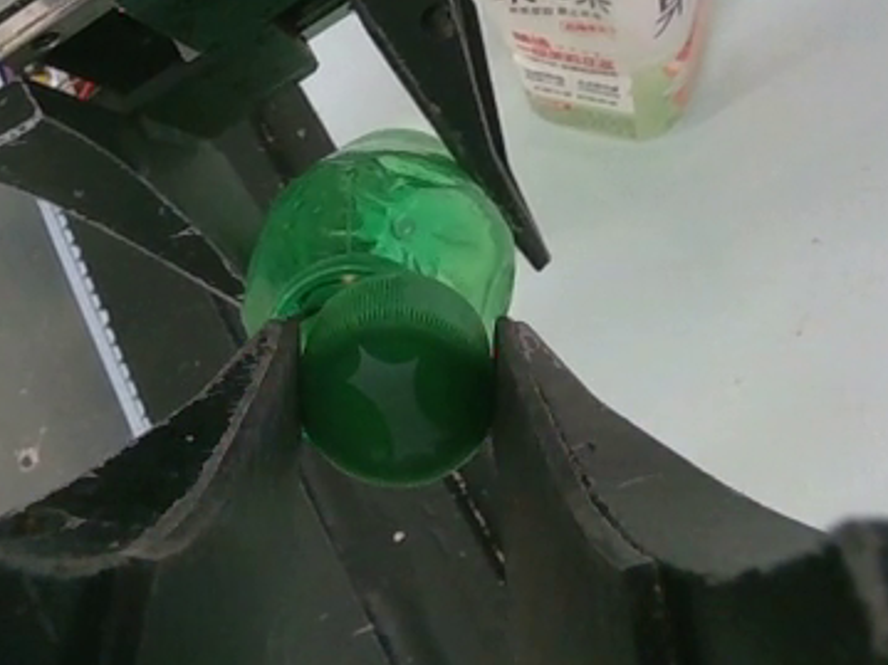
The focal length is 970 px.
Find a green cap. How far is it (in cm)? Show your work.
Pixel: (399, 362)
Endpoints: (397, 273), (397, 483)
Span in the image = 483 - 273 = 210 px
Physical span ≈ 3.0 cm
Distance = focal length × physical span / span in the image = 970 × 3.0 / 210 = 13.9 cm
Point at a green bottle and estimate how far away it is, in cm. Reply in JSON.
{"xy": [382, 250], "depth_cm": 18.7}
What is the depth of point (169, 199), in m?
0.22
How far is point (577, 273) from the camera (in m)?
0.45
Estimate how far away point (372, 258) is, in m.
0.18
